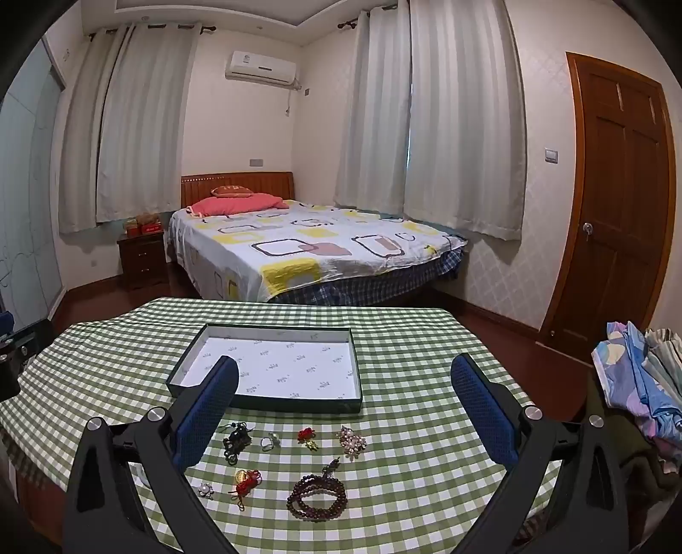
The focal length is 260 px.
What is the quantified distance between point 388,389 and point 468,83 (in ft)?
6.282

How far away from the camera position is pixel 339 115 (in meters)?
2.252

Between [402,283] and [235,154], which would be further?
[235,154]

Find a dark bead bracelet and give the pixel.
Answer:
(316, 499)

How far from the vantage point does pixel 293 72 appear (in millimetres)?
2338

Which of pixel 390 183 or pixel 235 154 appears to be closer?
pixel 390 183

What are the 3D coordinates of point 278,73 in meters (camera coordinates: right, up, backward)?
(-0.777, 2.459, -2.223)

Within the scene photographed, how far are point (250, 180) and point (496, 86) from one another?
2534 millimetres

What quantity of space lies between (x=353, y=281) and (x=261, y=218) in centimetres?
111.7

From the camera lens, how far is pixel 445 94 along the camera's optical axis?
1.380 m

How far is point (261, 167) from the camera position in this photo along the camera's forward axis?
2713 millimetres

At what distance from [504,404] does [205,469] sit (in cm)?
35.9

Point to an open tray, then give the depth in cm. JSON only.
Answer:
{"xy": [293, 402], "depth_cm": 35.7}

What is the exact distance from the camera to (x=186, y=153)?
2044 millimetres

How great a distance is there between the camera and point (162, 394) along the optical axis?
35.0 centimetres

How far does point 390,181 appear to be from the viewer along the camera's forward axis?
6.263 ft

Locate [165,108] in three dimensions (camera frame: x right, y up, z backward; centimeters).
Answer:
(-171.0, 167.7, -160.5)

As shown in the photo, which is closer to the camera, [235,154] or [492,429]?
[492,429]

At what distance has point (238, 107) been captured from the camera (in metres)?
2.228
